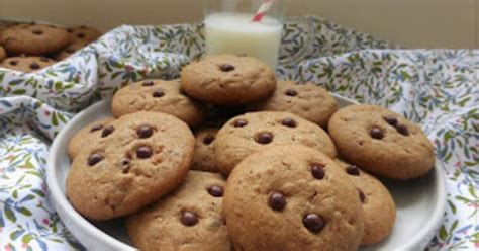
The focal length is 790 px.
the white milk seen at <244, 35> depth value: 25 inches.
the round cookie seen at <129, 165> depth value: 18 inches.
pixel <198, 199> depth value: 18 inches.
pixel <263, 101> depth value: 21 inches.
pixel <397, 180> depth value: 21 inches.
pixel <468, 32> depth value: 30 inches.
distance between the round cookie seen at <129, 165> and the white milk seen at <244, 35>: 8 inches.
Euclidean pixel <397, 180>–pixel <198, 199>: 6 inches.
